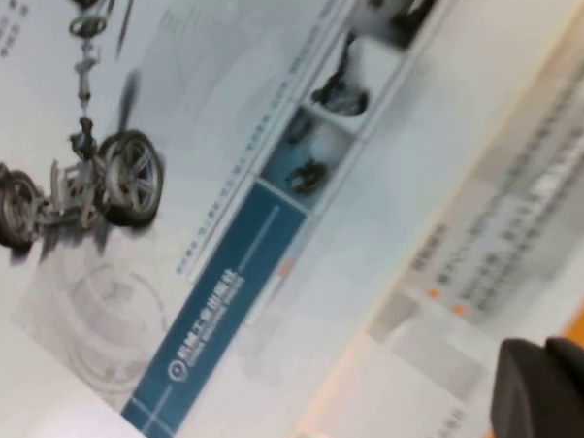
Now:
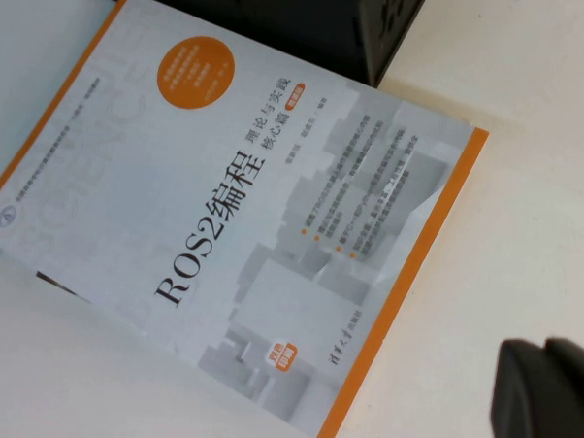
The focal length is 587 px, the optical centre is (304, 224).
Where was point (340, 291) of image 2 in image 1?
[430, 372]
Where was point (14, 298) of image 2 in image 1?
out of view
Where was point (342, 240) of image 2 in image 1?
[442, 278]
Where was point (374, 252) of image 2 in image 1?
[500, 310]
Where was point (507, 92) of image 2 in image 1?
out of view
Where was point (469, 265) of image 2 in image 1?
out of view
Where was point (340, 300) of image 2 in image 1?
[430, 388]
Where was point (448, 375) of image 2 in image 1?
out of view
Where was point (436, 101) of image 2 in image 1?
out of view
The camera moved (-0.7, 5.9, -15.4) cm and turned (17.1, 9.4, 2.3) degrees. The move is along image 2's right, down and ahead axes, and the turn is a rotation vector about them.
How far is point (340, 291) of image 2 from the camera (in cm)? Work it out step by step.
Same point in image 1: (430, 372)
Lens distortion: small
Corrected for the turn = (430, 372) rotated by (-17.1, -9.4, -2.3) degrees = (351, 570)
Disparity in y = 570 − 291 = 279 px
Pixels from centre = 570 − 224 = 346 px
Depth = (focal length × move down − pixels from centre × move ahead) / disparity = (587 × 5.9 − 346 × (-15.4)) / 279 = (3463.3 − (-5328.4)) / 279 = 8791.7 / 279 = 31.5 cm
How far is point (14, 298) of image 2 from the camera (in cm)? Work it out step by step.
Same point in image 1: out of view, so can't triangulate
Depth by eye ≈ 38.1 cm
